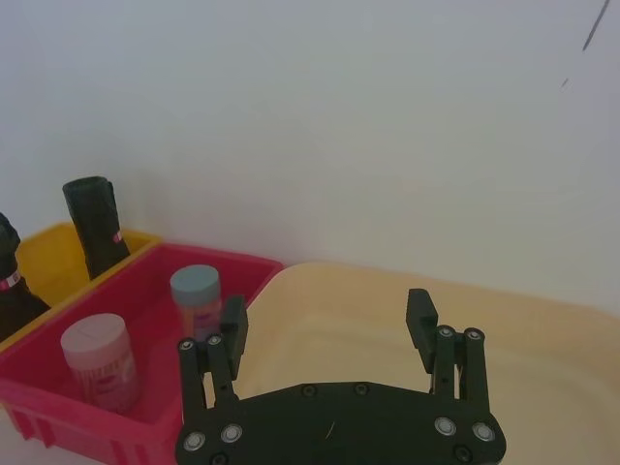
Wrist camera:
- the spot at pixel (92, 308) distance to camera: 39 cm.
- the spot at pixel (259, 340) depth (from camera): 38 cm.
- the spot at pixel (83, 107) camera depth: 47 cm.
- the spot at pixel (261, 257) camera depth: 46 cm.
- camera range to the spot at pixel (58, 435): 30 cm.
